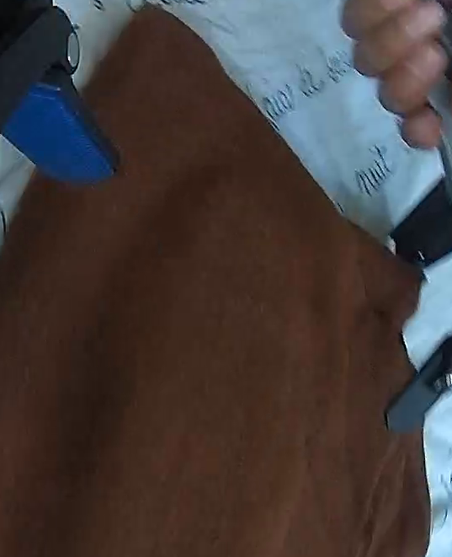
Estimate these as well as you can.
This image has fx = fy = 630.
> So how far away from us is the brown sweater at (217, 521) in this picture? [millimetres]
about 211 millimeters
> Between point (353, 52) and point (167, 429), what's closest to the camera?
point (167, 429)
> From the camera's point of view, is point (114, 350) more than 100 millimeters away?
yes
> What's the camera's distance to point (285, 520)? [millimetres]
about 241 millimeters
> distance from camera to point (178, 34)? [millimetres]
about 242 millimeters
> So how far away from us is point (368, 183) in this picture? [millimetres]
about 362 millimeters
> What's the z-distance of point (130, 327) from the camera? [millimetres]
about 199 millimeters
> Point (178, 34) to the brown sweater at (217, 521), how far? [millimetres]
about 188 millimeters
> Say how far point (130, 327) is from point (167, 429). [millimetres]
about 35 millimeters
